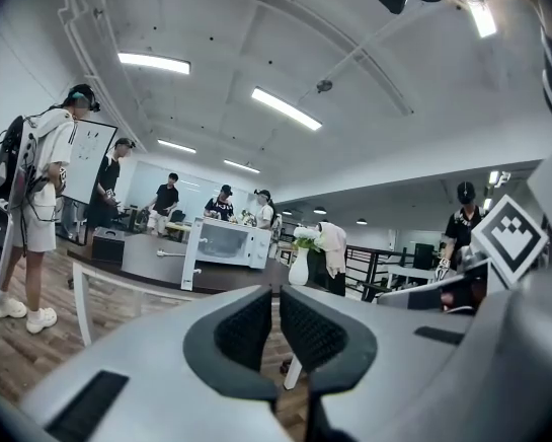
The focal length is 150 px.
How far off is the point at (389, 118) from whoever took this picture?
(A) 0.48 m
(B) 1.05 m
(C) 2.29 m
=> C
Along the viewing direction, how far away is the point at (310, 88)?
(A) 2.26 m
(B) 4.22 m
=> A
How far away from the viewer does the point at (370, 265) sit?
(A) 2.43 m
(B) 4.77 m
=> A
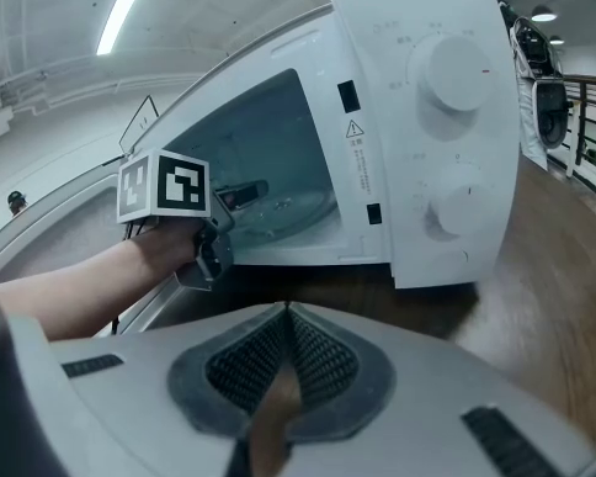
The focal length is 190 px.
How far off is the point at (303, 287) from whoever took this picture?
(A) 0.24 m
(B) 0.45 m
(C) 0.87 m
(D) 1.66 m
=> A
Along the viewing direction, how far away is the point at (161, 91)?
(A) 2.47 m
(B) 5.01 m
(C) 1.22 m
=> A
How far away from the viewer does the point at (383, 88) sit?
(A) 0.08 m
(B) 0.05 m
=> A
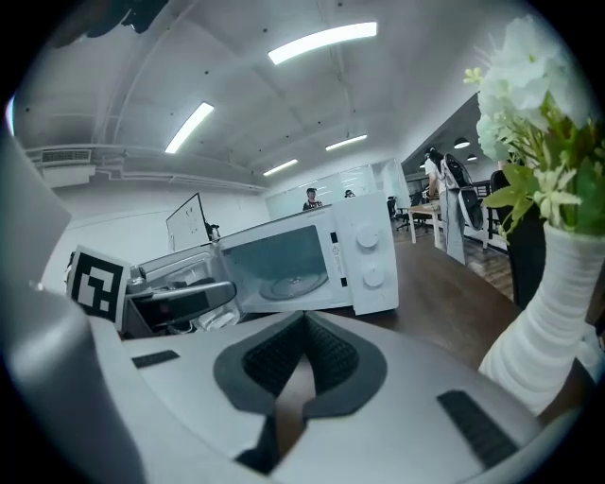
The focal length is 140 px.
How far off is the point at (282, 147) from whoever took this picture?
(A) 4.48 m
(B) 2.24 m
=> A
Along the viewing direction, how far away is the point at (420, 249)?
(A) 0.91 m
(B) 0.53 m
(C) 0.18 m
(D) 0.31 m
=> B
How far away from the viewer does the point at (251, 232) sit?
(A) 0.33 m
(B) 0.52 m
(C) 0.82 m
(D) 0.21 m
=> A
